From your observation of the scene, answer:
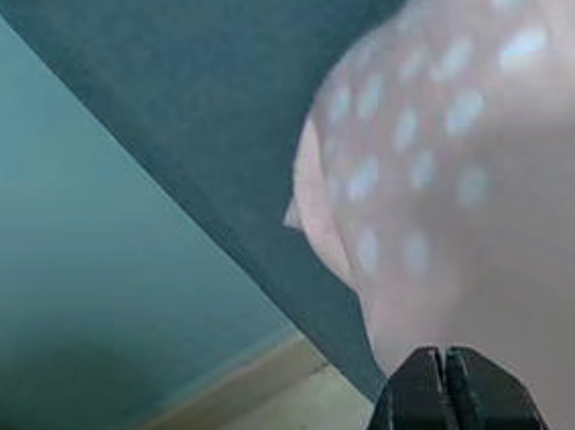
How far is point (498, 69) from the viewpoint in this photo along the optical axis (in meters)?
0.221

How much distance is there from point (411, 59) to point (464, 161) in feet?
0.193

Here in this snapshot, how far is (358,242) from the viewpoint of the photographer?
27.6cm

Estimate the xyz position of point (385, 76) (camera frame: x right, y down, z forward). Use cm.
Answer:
(3.4, -4.7, 28.3)

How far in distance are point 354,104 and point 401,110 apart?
1.43 inches

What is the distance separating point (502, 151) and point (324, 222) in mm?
135

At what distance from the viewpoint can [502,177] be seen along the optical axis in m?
0.206

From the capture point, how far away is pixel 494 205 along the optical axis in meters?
0.204

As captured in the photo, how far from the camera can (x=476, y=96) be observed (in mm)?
228

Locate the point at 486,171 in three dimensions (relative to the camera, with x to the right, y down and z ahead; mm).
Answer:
(53, -11, 214)

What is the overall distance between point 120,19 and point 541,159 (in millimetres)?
177

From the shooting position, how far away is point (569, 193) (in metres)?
0.180

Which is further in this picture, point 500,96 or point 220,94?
point 220,94

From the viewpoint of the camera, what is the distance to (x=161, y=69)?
0.332m

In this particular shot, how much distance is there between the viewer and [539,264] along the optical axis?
17.8 centimetres

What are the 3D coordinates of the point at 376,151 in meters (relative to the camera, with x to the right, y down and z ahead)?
(0.031, -0.021, 0.276)

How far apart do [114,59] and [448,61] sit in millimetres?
135

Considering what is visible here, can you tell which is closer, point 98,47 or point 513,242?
point 513,242

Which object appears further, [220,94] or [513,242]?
[220,94]

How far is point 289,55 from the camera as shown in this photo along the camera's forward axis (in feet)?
1.132

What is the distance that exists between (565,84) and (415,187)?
6.3 cm
